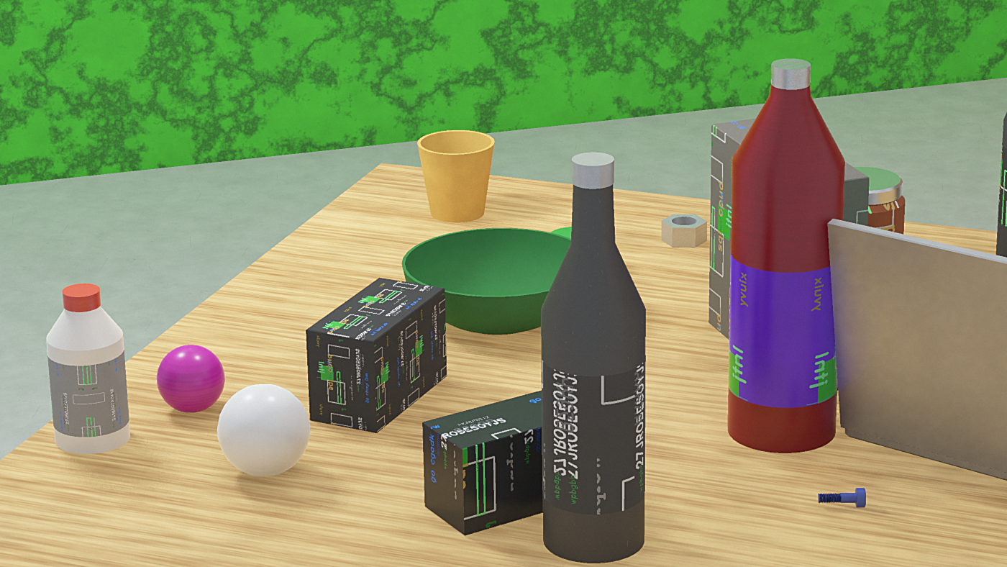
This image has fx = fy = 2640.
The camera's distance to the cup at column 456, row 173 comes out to 8.5 feet.
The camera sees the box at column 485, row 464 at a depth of 6.5 feet.
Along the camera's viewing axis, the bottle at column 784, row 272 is 6.8 feet out.
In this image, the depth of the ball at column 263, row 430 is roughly 6.7 feet.
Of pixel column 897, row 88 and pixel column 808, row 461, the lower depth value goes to pixel column 808, row 461.
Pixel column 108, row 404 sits 7.0 feet from the camera.
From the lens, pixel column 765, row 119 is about 6.7 feet away.
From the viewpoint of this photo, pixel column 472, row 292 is 8.0 feet away.
